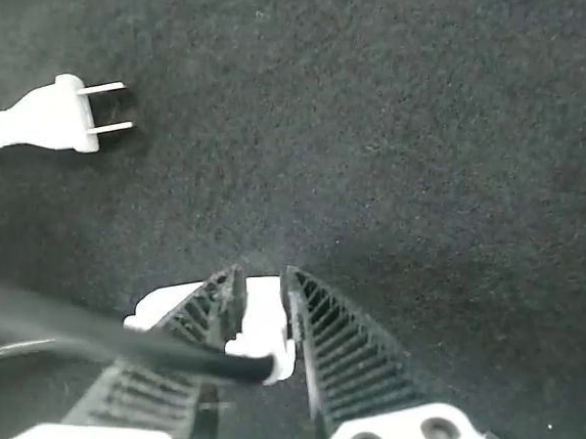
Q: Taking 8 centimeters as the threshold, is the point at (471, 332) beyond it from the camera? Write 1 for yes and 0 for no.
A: 1
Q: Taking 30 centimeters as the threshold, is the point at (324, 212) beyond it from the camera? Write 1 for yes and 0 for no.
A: 0
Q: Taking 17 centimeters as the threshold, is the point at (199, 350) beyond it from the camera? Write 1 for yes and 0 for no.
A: 0
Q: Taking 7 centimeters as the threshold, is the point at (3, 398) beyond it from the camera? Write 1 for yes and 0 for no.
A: 1
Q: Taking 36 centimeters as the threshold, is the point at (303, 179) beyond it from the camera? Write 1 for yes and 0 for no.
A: 0
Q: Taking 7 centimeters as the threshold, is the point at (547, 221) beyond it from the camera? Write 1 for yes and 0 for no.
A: 1
